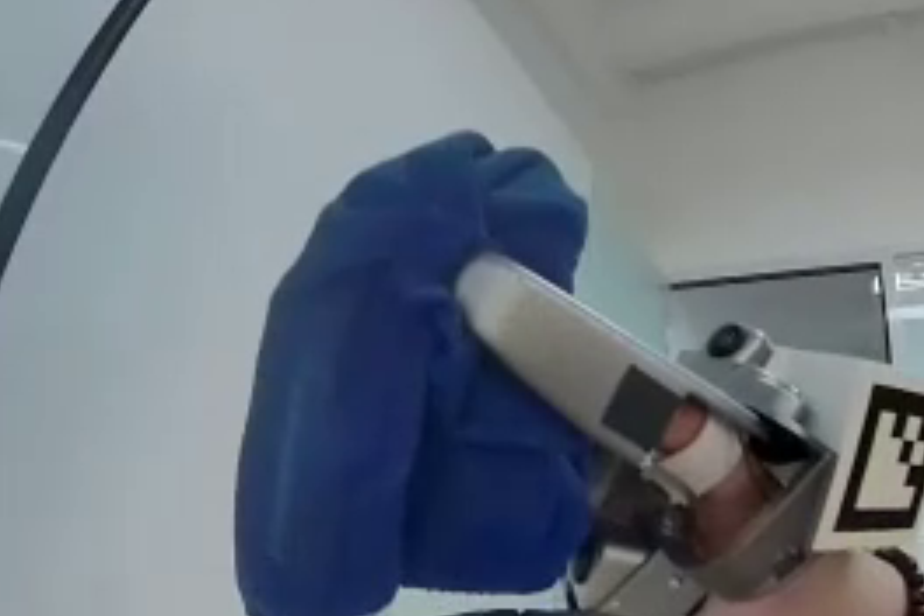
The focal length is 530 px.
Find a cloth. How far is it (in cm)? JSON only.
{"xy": [404, 379], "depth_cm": 14.3}
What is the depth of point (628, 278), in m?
2.089
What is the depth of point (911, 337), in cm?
195.3
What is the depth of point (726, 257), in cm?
222.2
